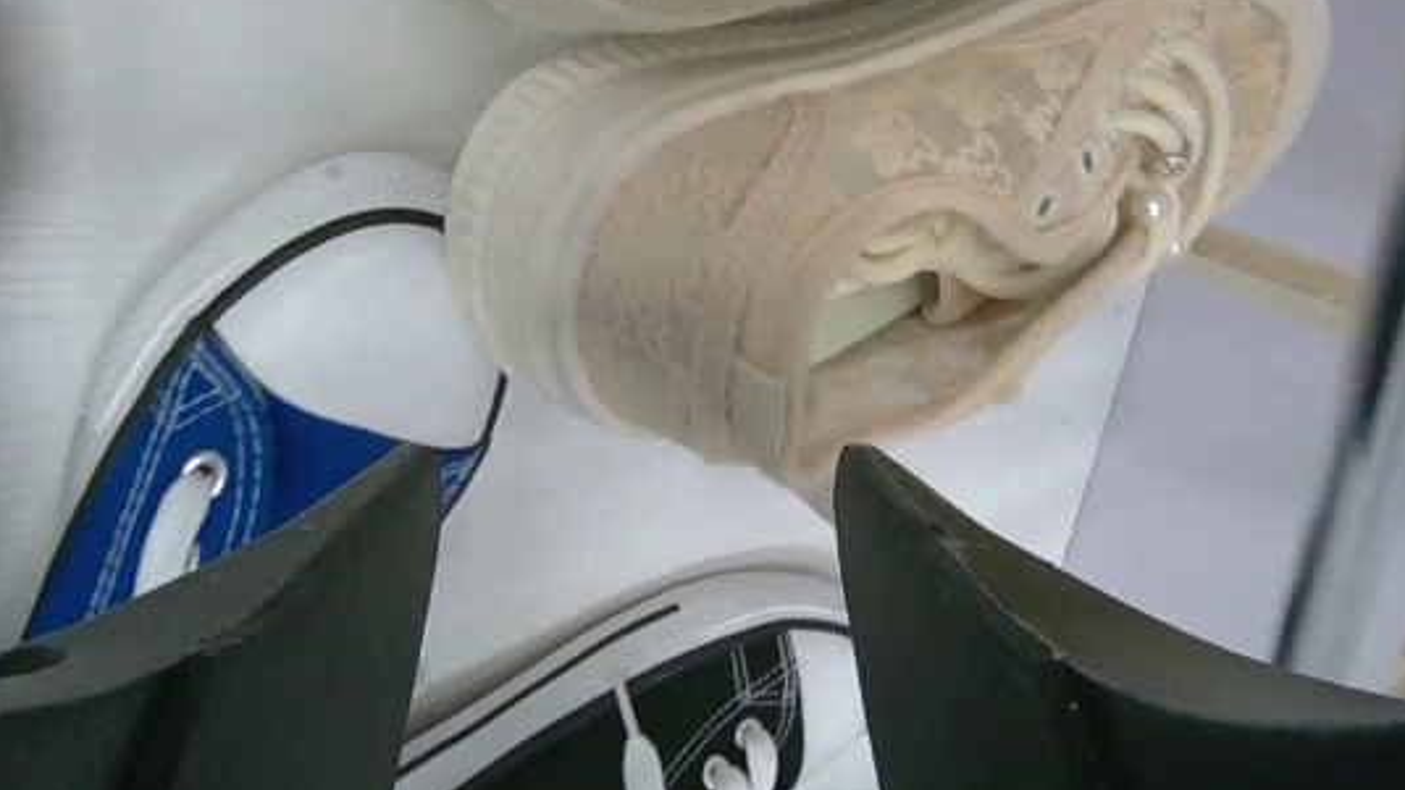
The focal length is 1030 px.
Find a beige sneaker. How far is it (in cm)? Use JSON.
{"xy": [762, 242], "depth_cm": 17.8}
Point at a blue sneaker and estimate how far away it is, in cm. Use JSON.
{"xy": [303, 347], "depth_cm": 21.3}
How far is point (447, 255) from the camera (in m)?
0.221
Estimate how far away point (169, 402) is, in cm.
20.9
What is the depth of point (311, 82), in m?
0.230
